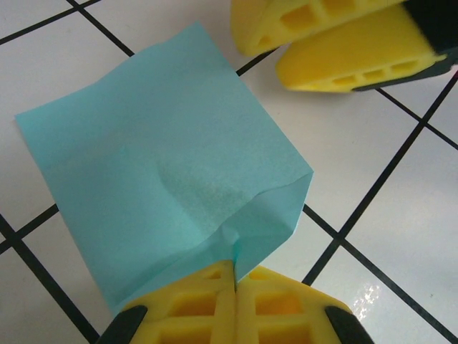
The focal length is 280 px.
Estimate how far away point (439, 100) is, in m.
0.184
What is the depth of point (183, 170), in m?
0.137
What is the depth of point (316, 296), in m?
0.069
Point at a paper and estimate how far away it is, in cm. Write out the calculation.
Pixel: (170, 172)
Edges: (69, 227), (273, 122)
Span in the image = sqrt((273 - 69)^2 + (227 - 122)^2) = 229 px
Real span ≈ 11.2 cm
Depth = focal length * real span / span in the image = 280 * 11.2 / 229 = 13.7 cm
